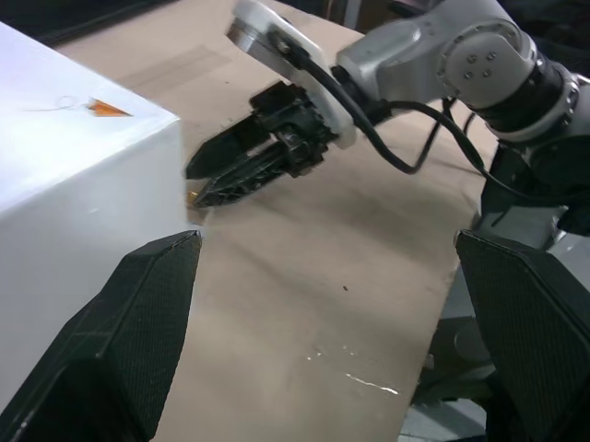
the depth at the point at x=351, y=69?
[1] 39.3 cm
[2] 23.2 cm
[2]

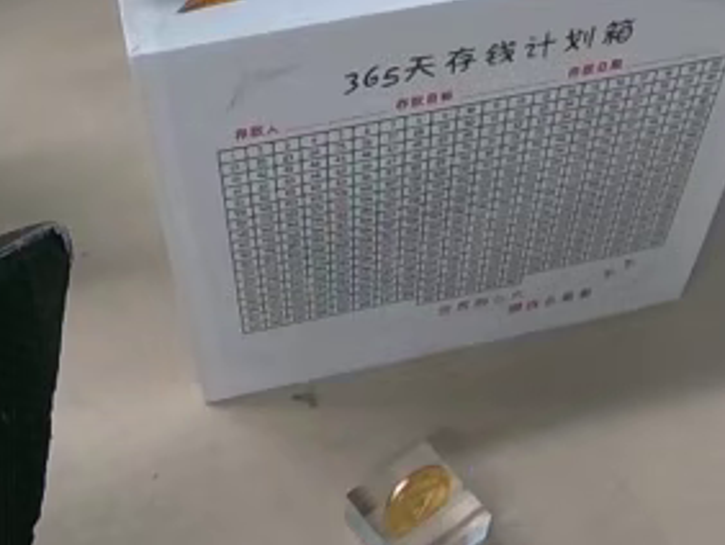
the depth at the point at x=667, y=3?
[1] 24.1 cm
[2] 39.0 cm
[1]

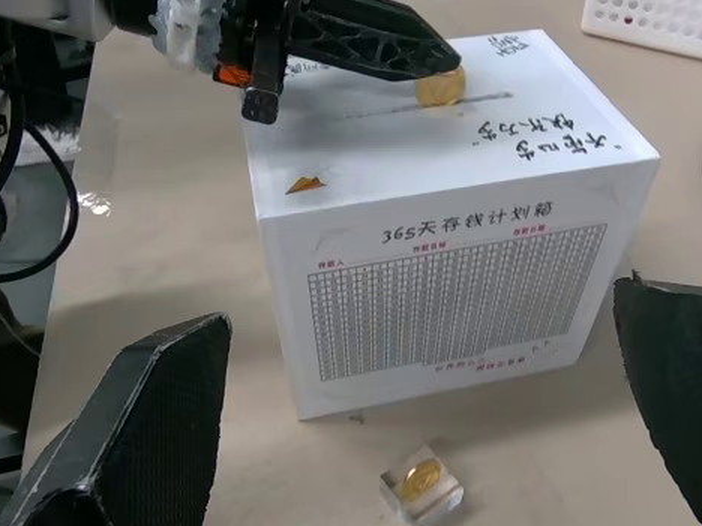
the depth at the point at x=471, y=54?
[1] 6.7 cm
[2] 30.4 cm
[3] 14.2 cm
[2]

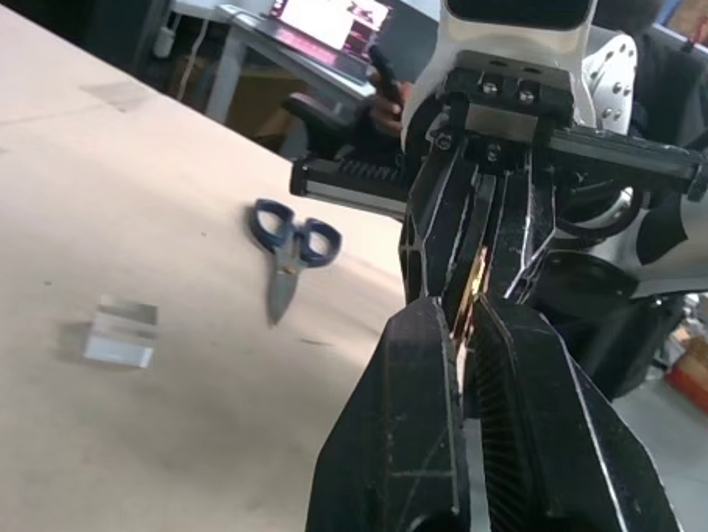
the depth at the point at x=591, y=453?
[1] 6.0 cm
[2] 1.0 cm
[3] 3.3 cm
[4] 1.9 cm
[1]

